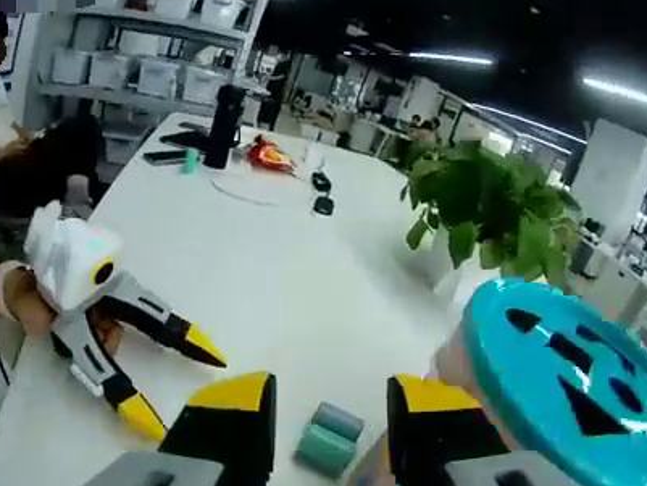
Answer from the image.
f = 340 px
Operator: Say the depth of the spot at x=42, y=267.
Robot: Around 19.2 centimetres.
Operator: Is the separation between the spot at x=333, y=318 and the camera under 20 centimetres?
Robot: No.
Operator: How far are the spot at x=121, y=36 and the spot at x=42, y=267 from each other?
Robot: That's roughly 421.3 centimetres.
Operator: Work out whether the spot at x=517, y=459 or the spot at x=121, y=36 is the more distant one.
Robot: The farther one is the spot at x=121, y=36.
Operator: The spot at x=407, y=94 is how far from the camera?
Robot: Depth: 579.7 centimetres.
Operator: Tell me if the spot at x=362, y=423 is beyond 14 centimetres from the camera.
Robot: Yes.
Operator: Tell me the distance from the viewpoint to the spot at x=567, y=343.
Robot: The spot at x=567, y=343 sits about 16.9 centimetres away.
